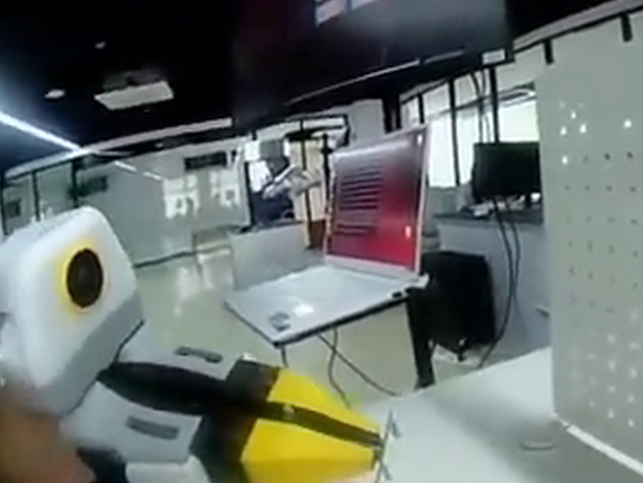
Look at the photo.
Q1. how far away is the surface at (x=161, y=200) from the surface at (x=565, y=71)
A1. 6073mm.

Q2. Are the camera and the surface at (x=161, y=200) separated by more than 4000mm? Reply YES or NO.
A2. YES.

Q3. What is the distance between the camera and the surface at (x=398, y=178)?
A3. 758mm.

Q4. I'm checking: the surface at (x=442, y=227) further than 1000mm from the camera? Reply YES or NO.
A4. YES.

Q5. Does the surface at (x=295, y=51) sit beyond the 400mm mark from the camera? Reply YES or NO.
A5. YES.

